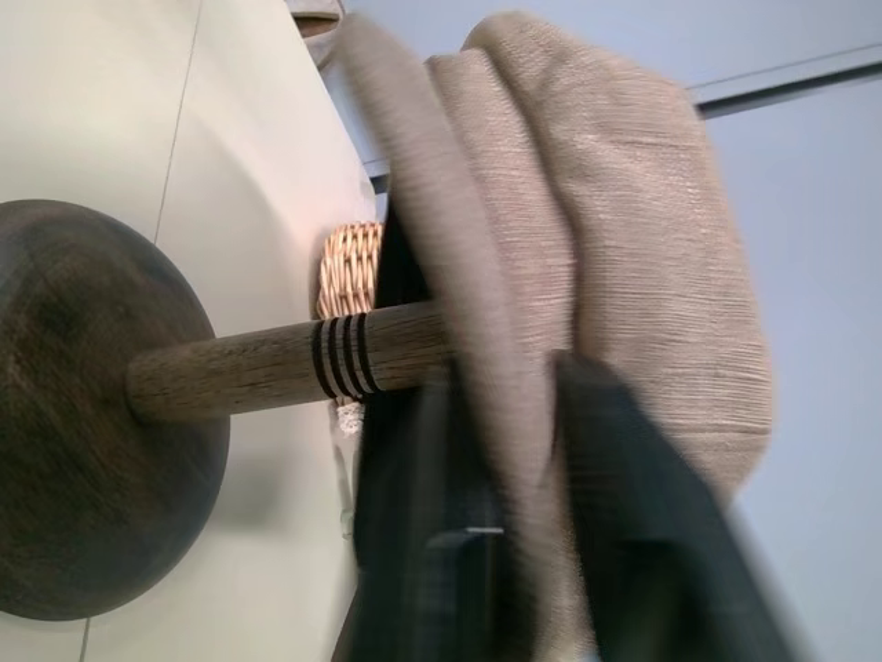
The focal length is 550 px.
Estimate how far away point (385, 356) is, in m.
0.12
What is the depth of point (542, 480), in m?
0.07
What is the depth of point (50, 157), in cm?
19.7
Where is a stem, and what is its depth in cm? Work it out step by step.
Location: (277, 362)
Edge pixels: (281, 327), (295, 404)
Size in the image = √((295 - 281)² + (404 - 327)²) = 78 px
Real size ≈ 2.1 cm
Distance from the camera = focal length × real size / size in the image = 550 × 2.1 / 78 = 14.8 cm
